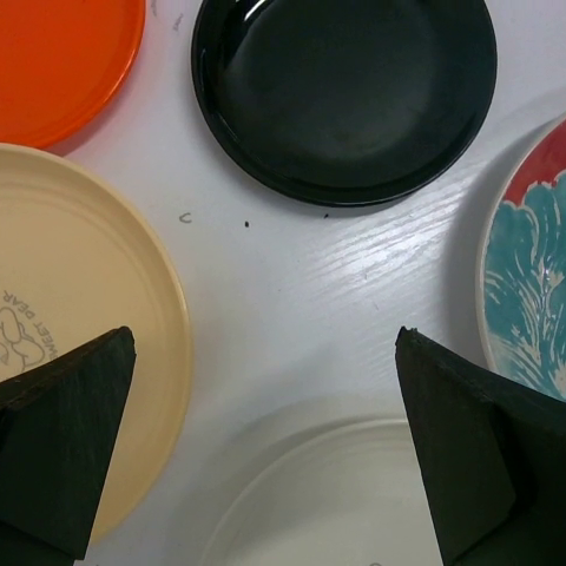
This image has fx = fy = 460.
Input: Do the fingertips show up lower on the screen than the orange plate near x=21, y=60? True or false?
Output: True.
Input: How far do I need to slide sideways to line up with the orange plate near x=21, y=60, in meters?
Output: Something like 0.129 meters to the left.
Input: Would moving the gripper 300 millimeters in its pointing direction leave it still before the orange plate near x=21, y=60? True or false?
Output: false
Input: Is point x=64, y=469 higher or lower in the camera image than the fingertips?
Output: In the camera image, point x=64, y=469 appears lower than the fingertips.
